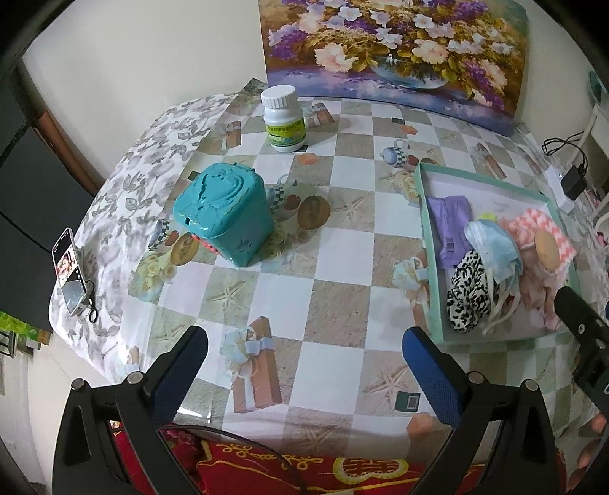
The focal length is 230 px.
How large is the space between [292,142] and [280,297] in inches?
9.26

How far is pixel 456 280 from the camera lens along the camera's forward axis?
0.203 metres

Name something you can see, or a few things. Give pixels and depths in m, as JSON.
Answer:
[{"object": "checkered tablecloth", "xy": [335, 289], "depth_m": 0.245}]

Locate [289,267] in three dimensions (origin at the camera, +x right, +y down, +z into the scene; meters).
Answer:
(-0.015, 0.007, 0.262)

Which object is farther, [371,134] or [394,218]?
[371,134]

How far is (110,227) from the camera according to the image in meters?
0.336

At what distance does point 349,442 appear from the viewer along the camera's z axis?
170mm

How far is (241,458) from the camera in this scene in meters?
0.150

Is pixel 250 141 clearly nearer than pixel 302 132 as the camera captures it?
No

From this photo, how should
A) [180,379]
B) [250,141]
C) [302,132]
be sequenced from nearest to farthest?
1. [180,379]
2. [302,132]
3. [250,141]

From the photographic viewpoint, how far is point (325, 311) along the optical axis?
0.775 feet

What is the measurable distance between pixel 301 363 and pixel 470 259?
8.07 inches

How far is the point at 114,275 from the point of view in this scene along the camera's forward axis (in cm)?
28.6

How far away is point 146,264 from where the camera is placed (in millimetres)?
276

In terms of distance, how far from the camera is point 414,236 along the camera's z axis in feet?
0.857

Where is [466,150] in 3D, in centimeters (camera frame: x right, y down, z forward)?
(29.9, -20.3, 31.6)

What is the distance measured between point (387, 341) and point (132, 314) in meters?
0.317

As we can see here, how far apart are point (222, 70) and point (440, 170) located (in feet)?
1.990
